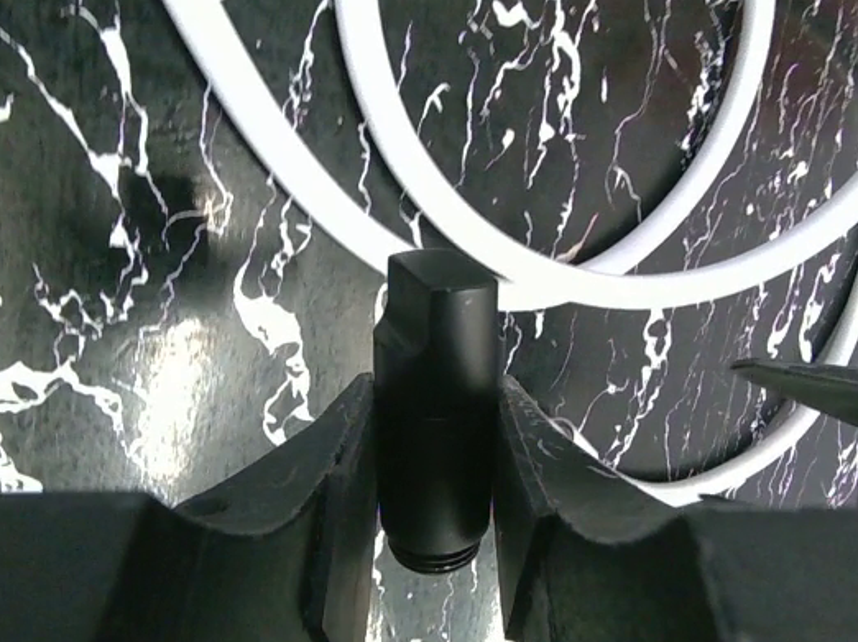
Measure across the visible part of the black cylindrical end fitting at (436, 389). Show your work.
Actual size ~ 6.4 cm
Edges: (436, 250), (436, 572)
Apparent size = 572 - 250 = 322 px
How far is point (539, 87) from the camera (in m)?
0.268
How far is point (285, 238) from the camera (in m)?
0.220
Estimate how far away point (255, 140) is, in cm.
19.7
